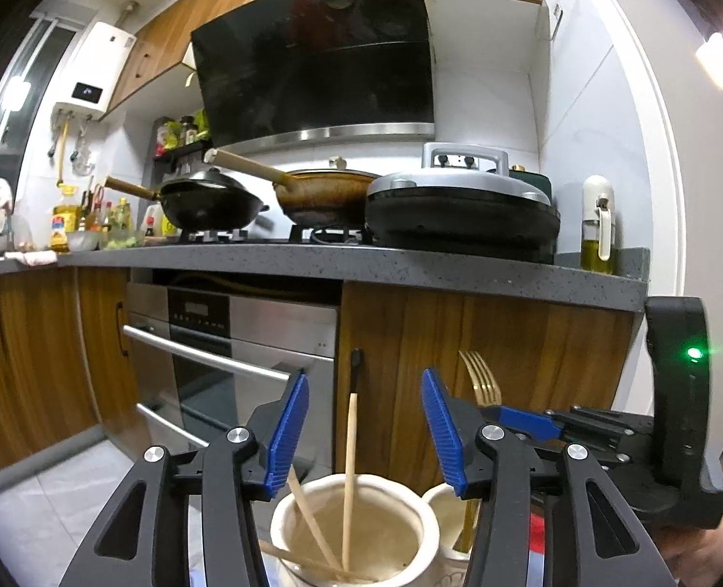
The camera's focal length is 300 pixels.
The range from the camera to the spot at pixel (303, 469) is 46 cm.
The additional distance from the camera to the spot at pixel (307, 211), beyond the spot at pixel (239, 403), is 15 cm.
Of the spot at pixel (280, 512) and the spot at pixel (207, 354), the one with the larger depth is the spot at pixel (207, 354).
